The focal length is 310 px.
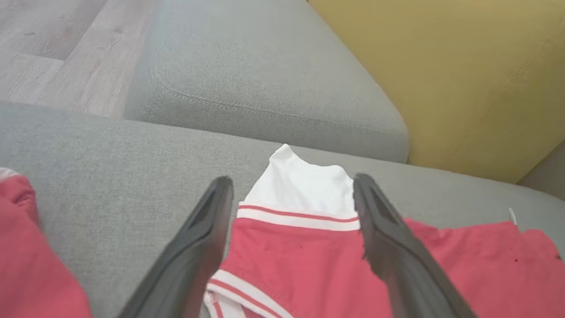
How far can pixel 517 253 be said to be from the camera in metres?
0.320

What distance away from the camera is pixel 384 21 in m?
0.860

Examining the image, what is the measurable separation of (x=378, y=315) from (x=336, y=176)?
0.488 ft

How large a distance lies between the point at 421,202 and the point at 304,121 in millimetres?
244

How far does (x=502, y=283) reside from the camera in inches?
11.76

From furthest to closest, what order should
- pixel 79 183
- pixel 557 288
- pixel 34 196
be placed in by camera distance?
pixel 557 288, pixel 79 183, pixel 34 196

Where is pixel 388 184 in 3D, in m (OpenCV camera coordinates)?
(0.137, 0.033, 0.392)

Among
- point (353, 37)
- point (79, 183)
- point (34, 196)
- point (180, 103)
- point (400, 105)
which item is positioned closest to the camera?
point (34, 196)

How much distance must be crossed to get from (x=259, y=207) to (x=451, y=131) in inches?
21.00

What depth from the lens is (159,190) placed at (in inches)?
10.46

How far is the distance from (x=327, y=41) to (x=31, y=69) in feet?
2.899

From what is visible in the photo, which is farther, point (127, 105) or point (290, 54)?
point (290, 54)

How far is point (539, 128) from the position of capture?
0.604 meters

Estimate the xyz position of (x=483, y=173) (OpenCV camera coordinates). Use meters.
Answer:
(0.460, 0.033, 0.678)

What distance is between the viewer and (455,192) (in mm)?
430

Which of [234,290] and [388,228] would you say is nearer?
[388,228]

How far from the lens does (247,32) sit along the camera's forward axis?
66.4 centimetres

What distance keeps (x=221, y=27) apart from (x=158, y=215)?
51.5cm

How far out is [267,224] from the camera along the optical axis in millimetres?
253

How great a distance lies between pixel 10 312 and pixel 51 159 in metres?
0.144

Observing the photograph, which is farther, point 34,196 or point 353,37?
point 353,37

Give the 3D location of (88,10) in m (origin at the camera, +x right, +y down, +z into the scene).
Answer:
(-0.834, -0.637, 1.310)

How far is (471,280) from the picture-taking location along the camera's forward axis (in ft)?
0.945
